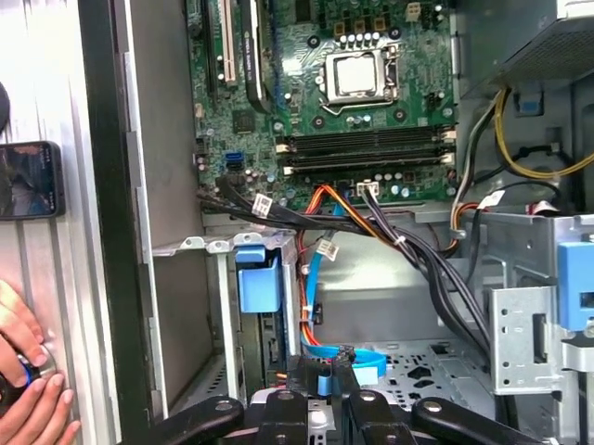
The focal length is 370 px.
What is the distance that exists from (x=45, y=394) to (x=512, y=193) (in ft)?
1.682

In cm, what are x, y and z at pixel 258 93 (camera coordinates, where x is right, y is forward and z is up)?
(-3.0, 28.0, 10.2)

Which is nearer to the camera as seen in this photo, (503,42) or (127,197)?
(127,197)

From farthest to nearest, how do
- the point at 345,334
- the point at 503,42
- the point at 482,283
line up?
the point at 345,334, the point at 482,283, the point at 503,42

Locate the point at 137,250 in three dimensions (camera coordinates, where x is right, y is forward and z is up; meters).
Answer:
(-0.091, 0.208, -0.014)

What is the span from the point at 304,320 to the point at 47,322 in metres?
0.306

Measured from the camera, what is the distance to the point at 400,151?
13.06 inches

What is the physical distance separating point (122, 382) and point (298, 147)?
23.1cm

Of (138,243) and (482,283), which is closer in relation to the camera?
(138,243)

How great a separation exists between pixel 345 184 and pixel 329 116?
72mm

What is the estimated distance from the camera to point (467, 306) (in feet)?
0.832

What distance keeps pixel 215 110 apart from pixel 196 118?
0.80 inches

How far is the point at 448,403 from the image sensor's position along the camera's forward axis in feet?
0.348

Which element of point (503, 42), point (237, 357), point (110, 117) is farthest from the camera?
point (503, 42)

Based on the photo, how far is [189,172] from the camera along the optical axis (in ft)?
1.104

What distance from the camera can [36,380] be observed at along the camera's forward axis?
382 mm

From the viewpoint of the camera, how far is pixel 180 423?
0.316 ft

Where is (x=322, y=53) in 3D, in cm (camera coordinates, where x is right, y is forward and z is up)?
(2.4, 34.0, 16.1)

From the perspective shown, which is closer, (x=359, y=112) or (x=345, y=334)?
(x=359, y=112)

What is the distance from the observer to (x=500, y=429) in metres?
0.094

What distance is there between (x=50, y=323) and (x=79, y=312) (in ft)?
0.120

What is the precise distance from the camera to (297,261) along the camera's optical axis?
11.61 inches

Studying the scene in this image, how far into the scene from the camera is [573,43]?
22.4 centimetres
